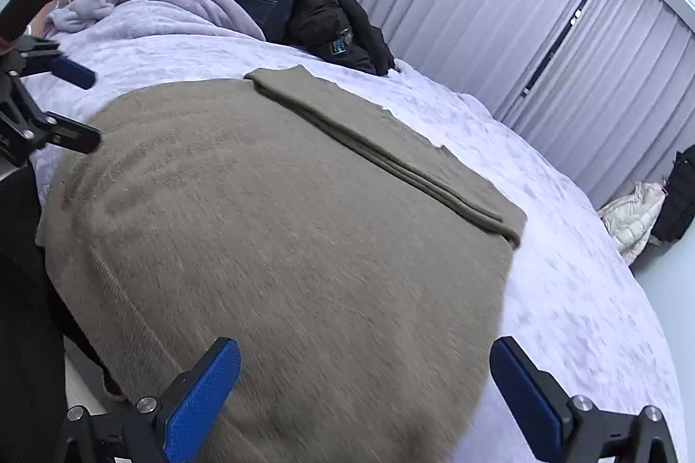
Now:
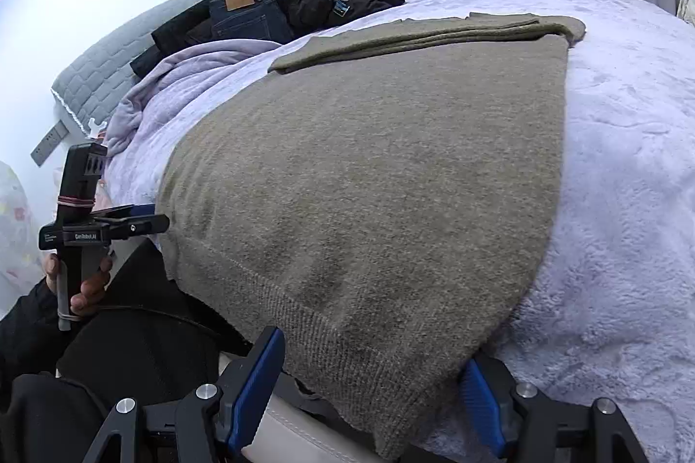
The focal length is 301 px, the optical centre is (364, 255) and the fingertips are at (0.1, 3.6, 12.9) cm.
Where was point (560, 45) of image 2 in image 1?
[507, 258]
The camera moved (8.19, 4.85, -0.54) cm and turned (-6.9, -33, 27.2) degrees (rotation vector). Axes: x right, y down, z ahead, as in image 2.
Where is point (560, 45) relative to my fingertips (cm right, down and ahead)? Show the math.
Match in image 1: (507, 258)
Lens distortion: too large to triangulate
Depth ~ 15.3 cm
Right of the camera ~ 15.4 cm
Down from the camera ~ -16.4 cm
Offset = (right, down, depth) - fingertips = (15.4, -16.4, 15.3) - (0.1, 3.6, 12.9) = (15.3, -20.0, 2.4) cm
Between the fingers? no
